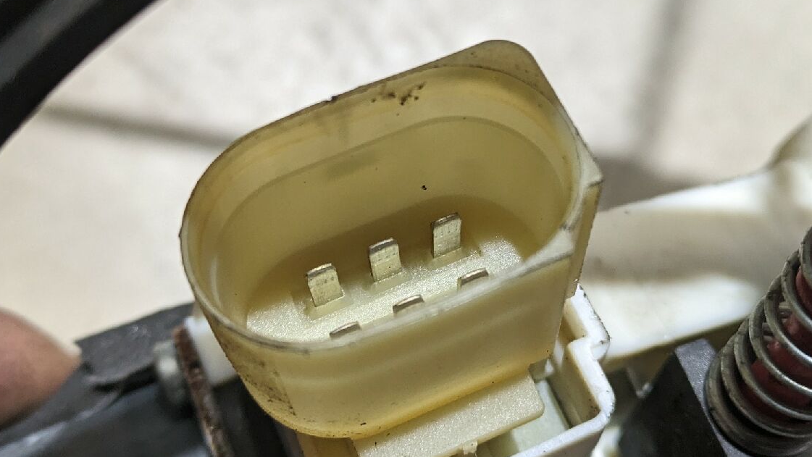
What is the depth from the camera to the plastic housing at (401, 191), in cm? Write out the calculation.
Edge pixels: (211, 328), (594, 164)
Real span across the line of sight ≈ 3.7 cm
Span in the image = √((594 − 211)² + (328 − 164)²) = 417 px
Focal length ≈ 1000 px
Distance from the camera = focal length × real span / span in the image = 1000 × 3.7 / 417 = 8.9 cm
